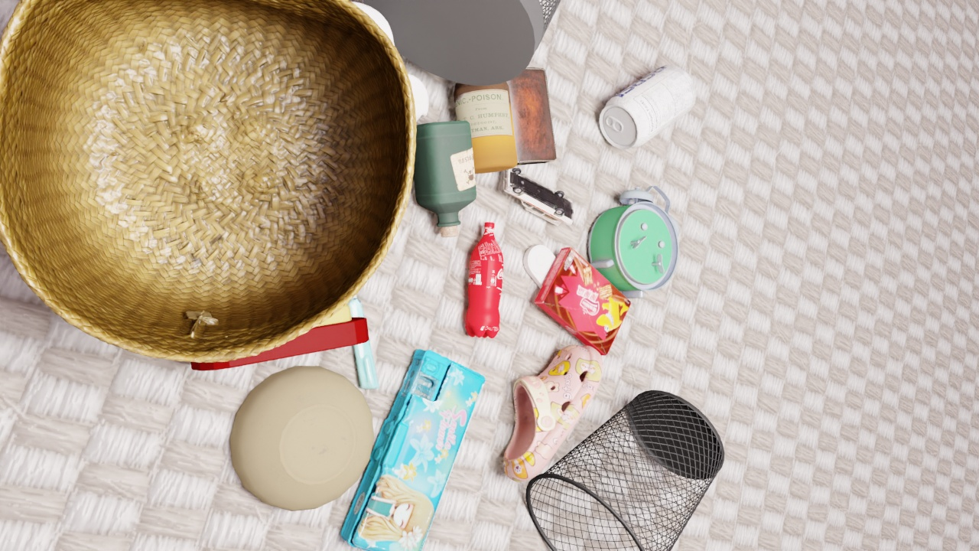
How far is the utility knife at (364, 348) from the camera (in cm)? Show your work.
Edges: (353, 297), (369, 389)
Real span parallel to the image plane: about 10.5 cm
Span in the image = sqrt((369 - 353)^2 + (389 - 297)^2) = 93 px
Focal length: about 700 px
Depth = focal length * real span / span in the image = 700 * 10.5 / 93 = 79.0 cm
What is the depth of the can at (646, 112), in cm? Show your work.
Edges: (604, 137), (690, 75)
Real span parallel to the image plane: about 15.0 cm
Span in the image = sqrt((690 - 604)^2 + (137 - 75)^2) = 106 px
Depth = focal length * real span / span in the image = 700 * 15.0 / 106 = 99.1 cm
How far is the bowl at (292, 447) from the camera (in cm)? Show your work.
Edges: (229, 438), (374, 438)
Real span parallel to the image plane: about 15.1 cm
Span in the image = 374 - 229 = 145 px
Depth = focal length * real span / span in the image = 700 * 15.1 / 145 = 72.9 cm
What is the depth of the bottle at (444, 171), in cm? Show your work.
Edges: (439, 122), (449, 236)
Real span parallel to the image plane: about 13.3 cm
Span in the image = sqrt((449 - 439)^2 + (236 - 122)^2) = 114 px
Depth = focal length * real span / span in the image = 700 * 13.3 / 114 = 81.7 cm
